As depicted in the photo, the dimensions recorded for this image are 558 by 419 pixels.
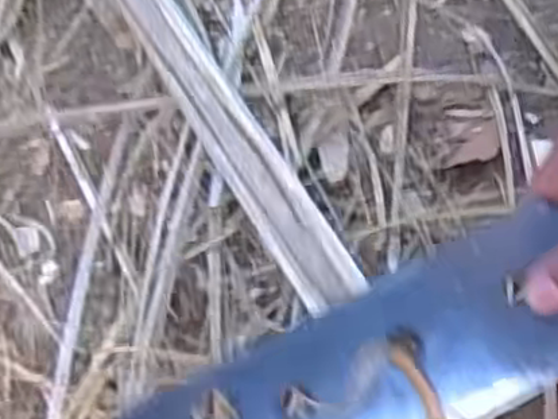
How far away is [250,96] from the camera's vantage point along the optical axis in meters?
0.563

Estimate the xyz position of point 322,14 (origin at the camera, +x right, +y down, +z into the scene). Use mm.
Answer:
(29, -125, 608)

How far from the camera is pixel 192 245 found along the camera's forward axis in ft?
1.831

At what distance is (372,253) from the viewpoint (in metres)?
0.533

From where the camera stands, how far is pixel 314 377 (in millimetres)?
403

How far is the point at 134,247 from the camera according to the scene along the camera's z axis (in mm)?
574

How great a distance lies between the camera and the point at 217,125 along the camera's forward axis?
1.687 ft

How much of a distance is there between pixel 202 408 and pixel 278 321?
0.118 m

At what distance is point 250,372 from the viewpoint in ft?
1.348

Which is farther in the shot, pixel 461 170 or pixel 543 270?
pixel 461 170

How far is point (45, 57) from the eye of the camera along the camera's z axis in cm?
63.3

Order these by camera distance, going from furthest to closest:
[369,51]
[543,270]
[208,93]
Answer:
[369,51] > [208,93] > [543,270]

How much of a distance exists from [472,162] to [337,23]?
0.131 meters

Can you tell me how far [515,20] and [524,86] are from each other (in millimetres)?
47

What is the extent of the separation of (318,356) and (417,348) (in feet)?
0.140

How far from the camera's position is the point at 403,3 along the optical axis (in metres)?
0.597

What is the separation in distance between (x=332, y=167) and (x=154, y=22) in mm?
134

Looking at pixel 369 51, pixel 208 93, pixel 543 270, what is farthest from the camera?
pixel 369 51

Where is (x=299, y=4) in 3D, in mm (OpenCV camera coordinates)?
(14, -132, 614)

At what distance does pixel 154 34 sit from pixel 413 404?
0.283 m

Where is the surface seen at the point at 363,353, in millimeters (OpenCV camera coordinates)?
(36, 61, 399)

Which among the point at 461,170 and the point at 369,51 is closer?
the point at 461,170
